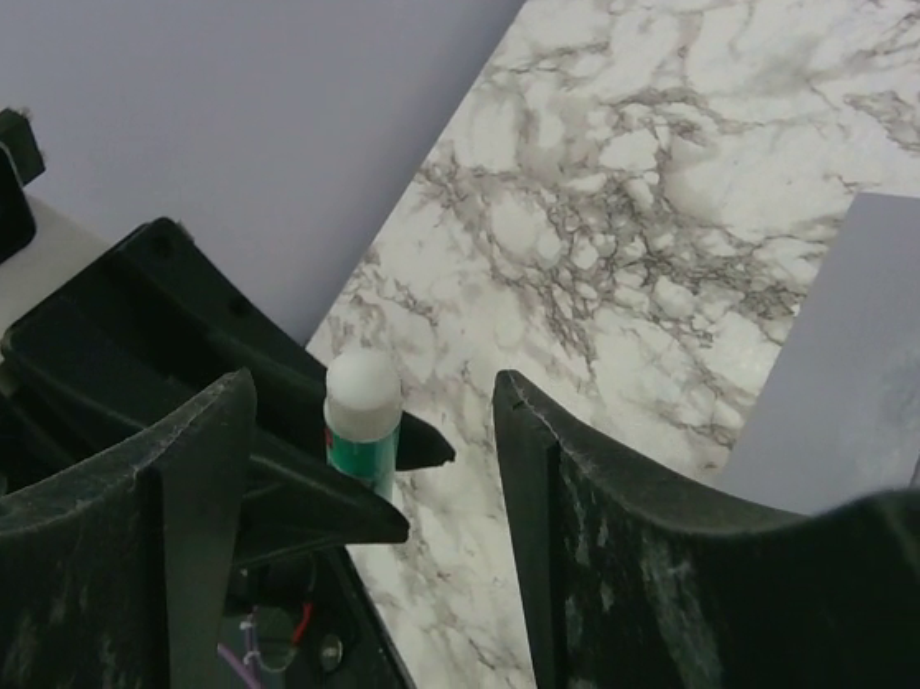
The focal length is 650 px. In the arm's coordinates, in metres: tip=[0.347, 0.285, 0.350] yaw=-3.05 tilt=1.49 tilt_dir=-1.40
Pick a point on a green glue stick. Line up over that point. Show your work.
Green glue stick: at (365, 396)
Where the gripper would land: (387, 389)
Error right in the picture ≈ -0.005 m
Error up in the picture ≈ -0.001 m
Picture right, in the arm's axes = (cos(yaw), sin(yaw)) = (cos(-3.05), sin(-3.05)) = (-0.996, -0.091)
Picture up, in the arm's axes = (-sin(yaw), cos(yaw)) = (0.091, -0.996)
Move = error right × picture right + error up × picture up = -0.005 × (-0.996, -0.091) + (-0.001) × (0.091, -0.996) = (0.005, 0.001) m
Target = tip + move = (0.347, 0.285) + (0.005, 0.001) = (0.352, 0.286) m
Length of the move = √(0.005² + 0.001²) = 0.005 m
Already lined up (within 0.02 m)? 0.005 < 0.02, so yes
